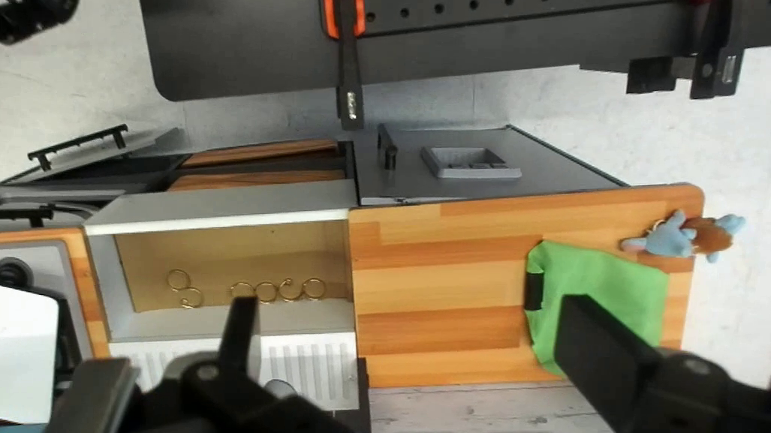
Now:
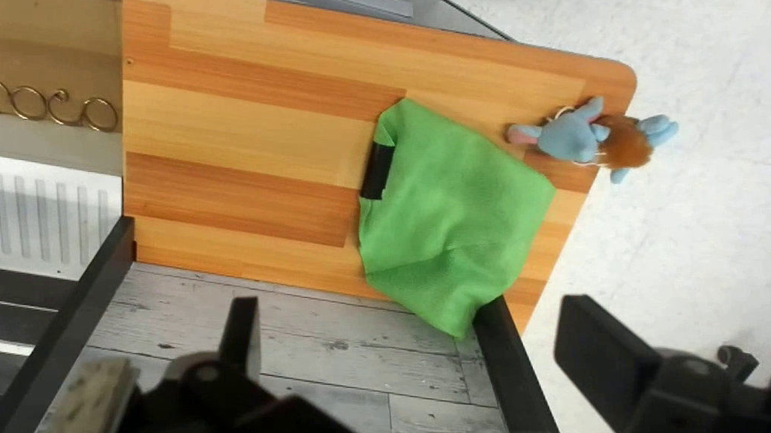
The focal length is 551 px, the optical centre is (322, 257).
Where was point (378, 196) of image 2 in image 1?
[539, 307]
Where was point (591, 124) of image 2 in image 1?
[681, 229]
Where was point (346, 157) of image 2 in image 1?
[509, 286]
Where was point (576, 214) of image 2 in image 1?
[688, 287]
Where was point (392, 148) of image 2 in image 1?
[542, 274]
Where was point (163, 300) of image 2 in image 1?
[401, 413]
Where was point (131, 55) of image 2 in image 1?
[357, 255]
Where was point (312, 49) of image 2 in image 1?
[474, 224]
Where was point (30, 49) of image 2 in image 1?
[273, 260]
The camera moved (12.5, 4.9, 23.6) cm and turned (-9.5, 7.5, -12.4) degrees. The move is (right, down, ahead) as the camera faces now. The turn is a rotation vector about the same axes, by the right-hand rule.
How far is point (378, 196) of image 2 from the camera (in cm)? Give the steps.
In image 1: (539, 307)
Lens distortion: small
Corrected for the turn = (539, 307) rotated by (9.5, -7.5, 12.4) degrees = (453, 252)
Shift in x = 453 - 378 = 75 px
Pixels from centre = 453 - 322 = 131 px
Depth = (focal length * move right - pixels from centre * move ahead) / shift = (551 * 12.5 - 131 * 23.6) / 75 = (6887.5 - 3091.6) / 75 = 3795.9 / 75 = 50.6 cm
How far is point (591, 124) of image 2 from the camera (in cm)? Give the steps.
In image 1: (681, 229)
Lens distortion: small
Corrected for the turn = (681, 229) rotated by (9.5, -7.5, 12.4) degrees = (597, 208)
Shift in y = 208 - 124 = 84 px
Pixels from centre = 208 - 257 = -49 px
Depth = (focal length * move down - pixels from centre * move ahead) / shift = (551 * 4.9 - (-49) * 23.6) / 84 = (2699.9 - (-1156.4)) / 84 = 3856.3 / 84 = 45.9 cm
